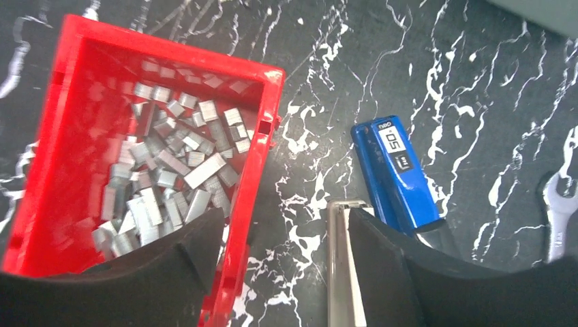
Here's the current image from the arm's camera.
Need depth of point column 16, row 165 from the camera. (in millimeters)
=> Somewhere near 225 mm.
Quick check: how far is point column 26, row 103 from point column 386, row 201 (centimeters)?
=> Approximately 29.0 cm.
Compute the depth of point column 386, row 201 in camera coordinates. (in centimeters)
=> It's roughly 23.4 cm from the lens.
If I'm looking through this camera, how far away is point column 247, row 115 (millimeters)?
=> Maybe 239 mm.
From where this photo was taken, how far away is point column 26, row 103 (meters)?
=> Close to 0.225 m.
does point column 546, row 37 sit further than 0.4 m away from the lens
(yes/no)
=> no
